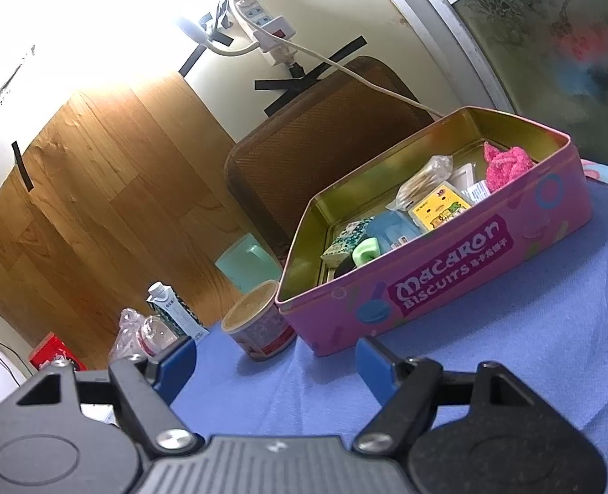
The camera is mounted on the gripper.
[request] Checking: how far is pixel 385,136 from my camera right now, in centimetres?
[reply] 54.6 centimetres
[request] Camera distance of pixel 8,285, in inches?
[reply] 23.0 inches
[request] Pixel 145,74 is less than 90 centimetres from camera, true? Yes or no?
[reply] yes
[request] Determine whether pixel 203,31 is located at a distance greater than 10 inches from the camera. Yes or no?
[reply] yes
